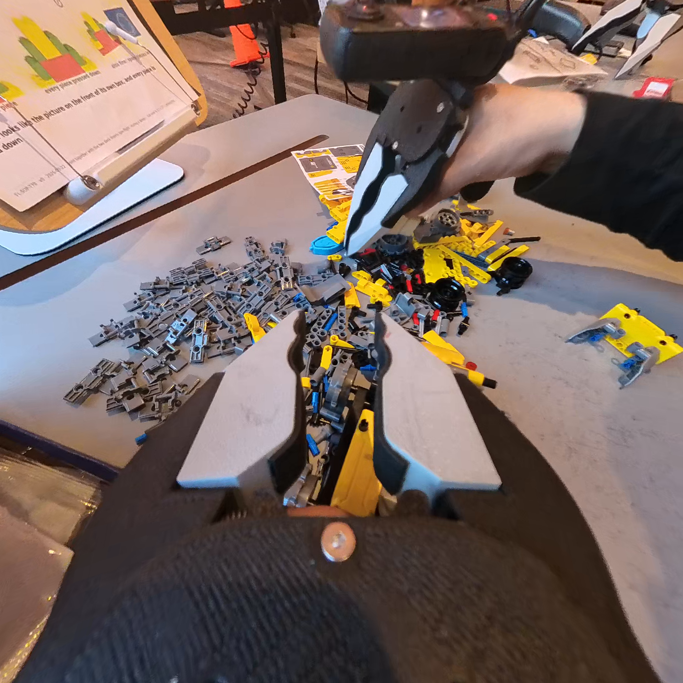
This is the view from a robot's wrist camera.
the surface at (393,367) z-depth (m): 0.096
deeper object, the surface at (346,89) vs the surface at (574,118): surface at (346,89)
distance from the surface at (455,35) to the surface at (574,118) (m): 0.113
